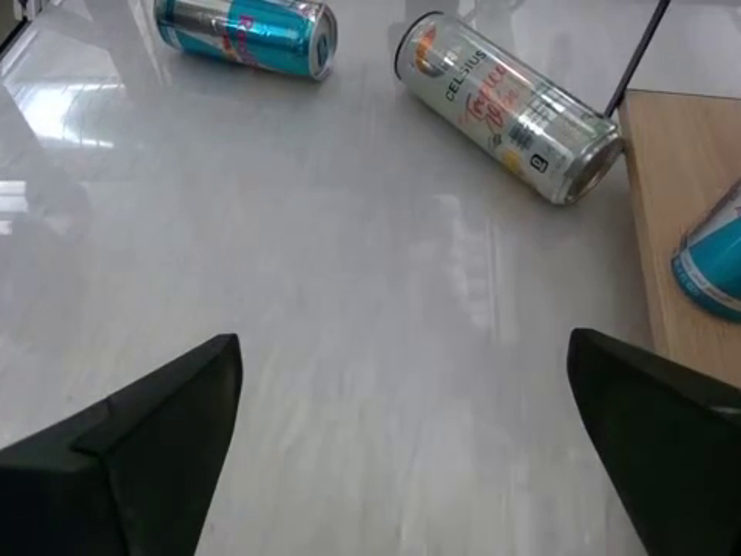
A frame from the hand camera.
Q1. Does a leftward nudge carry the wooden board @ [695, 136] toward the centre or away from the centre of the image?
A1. toward the centre

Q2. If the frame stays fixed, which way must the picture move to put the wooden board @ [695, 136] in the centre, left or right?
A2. left

